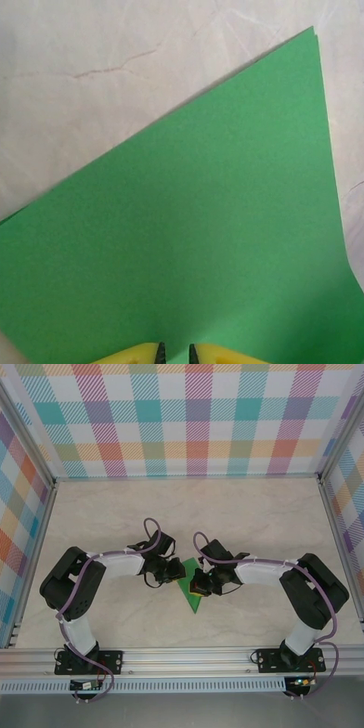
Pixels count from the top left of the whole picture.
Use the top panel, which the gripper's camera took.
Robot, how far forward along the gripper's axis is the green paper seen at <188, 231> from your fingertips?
The green paper seen at <188, 231> is 0.4 inches ahead.

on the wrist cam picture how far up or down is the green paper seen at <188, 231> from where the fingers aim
You need 1.3 inches up.

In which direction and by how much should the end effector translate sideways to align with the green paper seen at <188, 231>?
It's 0.1 inches right.

